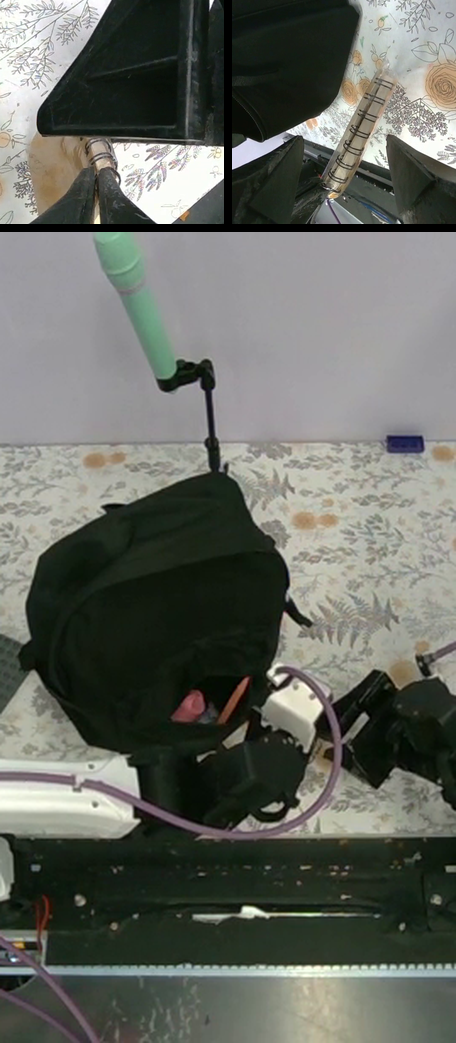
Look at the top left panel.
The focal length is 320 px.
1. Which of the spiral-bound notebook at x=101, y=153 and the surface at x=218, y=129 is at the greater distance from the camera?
the spiral-bound notebook at x=101, y=153
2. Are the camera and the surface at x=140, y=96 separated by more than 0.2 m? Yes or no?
no
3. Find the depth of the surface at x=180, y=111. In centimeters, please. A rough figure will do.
10 cm
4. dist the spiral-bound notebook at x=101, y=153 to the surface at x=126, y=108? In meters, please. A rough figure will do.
0.03 m
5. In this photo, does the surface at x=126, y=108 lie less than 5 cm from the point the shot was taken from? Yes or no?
no
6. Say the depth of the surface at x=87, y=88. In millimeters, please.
135 mm
